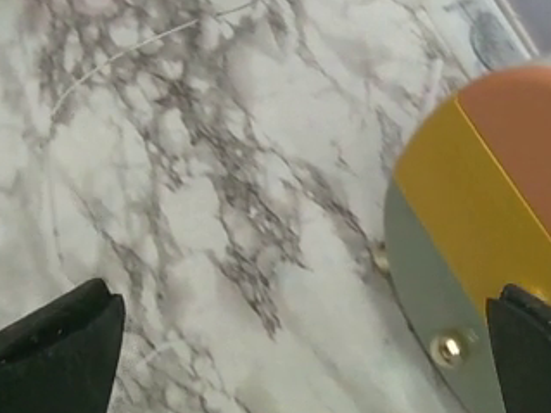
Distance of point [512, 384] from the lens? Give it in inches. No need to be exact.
roughly 5 in

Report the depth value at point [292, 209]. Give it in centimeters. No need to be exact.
roughly 49 cm

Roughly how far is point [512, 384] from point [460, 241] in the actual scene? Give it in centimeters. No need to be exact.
roughly 25 cm

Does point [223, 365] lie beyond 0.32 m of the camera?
yes

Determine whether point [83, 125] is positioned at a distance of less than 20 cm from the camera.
no

